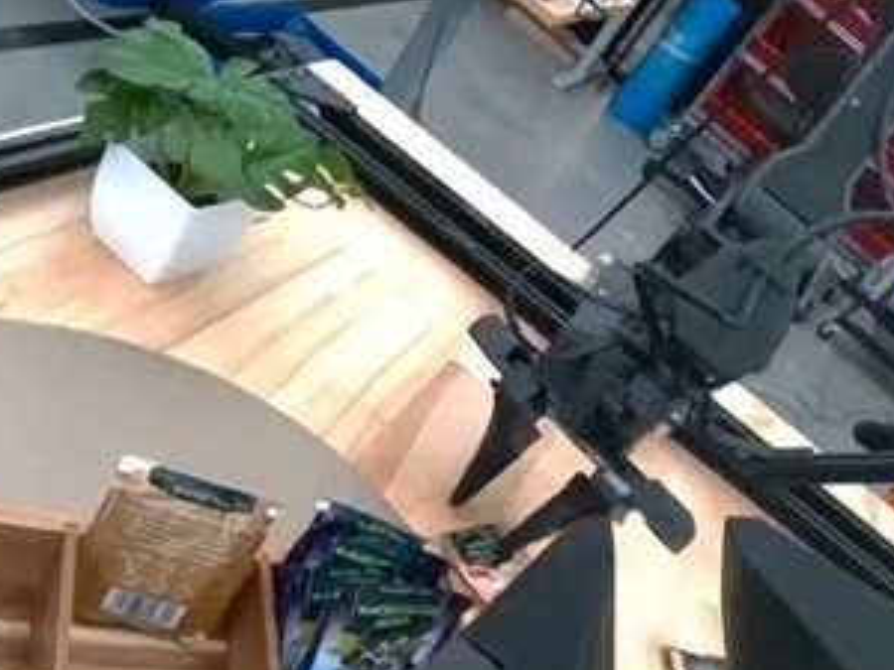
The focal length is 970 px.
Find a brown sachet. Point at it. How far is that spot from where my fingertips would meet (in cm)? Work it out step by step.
Where the fingertips would meet: pixel (672, 567), depth ≈ 11.0 cm
Brown sachet: pixel (174, 537), depth ≈ 38.0 cm
Forward = object depth − fingertip depth = 38.0 − 11.0 = 27.0 cm
Right of the fingertips ≈ -17.2 cm
Down from the fingertips ≈ 3.6 cm
Total distance = √(forward² + right² + down²) = √(27.0² + (-17.2)² + 3.6²) = 32.2 cm
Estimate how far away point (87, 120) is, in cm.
51.5
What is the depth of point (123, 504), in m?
0.364
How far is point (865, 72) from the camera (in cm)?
59.1
